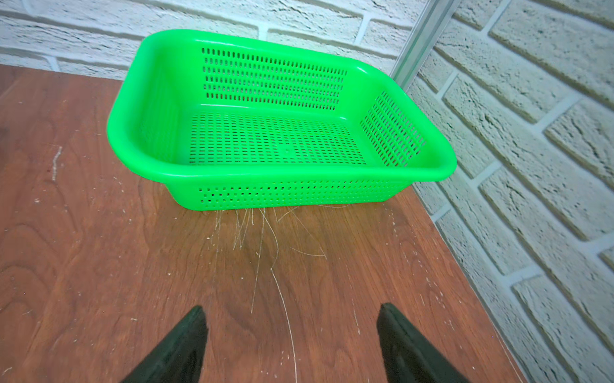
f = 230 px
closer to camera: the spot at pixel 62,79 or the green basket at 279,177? The green basket at 279,177
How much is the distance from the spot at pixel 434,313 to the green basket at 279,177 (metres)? About 0.223 metres
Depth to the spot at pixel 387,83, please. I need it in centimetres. About 39.6 centimetres
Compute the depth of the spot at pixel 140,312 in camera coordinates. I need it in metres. About 0.181 metres
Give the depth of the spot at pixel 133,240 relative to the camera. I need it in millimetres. About 214 millimetres
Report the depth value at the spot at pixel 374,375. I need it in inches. About 7.9 inches
